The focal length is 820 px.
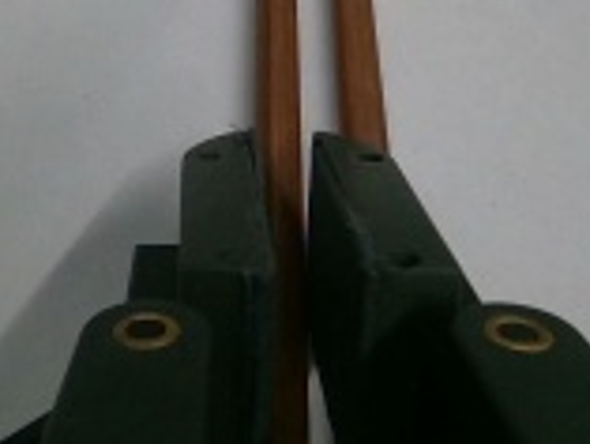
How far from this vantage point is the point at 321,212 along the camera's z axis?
90 millimetres

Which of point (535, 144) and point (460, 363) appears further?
point (535, 144)

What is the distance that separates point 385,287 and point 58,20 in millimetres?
72

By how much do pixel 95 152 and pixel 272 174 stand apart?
0.093ft

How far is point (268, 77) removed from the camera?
11.1 cm

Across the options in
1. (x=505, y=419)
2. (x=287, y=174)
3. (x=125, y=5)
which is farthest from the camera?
(x=125, y=5)

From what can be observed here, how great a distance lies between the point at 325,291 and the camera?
0.089 m

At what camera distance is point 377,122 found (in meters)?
0.111

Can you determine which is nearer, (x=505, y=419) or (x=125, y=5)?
(x=505, y=419)

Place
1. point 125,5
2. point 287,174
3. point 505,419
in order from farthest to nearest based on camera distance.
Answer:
point 125,5 → point 287,174 → point 505,419

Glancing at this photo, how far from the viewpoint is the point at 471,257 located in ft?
0.399

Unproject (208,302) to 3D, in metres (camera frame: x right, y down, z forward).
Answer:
(-0.008, 0.007, 0.075)

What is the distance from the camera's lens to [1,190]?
109 mm

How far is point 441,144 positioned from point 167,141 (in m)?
0.042

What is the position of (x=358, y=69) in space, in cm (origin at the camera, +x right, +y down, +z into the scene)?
(0.9, -2.1, 11.3)

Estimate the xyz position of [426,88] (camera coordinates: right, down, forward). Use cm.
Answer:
(2.0, -2.1, 13.0)

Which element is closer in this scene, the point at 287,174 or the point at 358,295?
the point at 358,295

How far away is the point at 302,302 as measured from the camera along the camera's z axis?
3.75 inches

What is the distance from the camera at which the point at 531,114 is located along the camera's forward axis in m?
0.133

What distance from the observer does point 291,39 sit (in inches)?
4.52

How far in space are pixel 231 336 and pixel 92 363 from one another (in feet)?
0.052

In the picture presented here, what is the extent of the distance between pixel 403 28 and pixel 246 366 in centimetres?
7.3

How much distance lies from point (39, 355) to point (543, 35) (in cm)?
9.5
